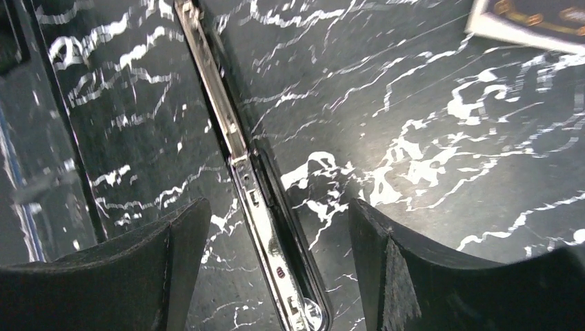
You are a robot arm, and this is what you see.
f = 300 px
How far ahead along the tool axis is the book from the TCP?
11.8cm in the pointing direction.

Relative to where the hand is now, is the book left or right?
It's right for the book.

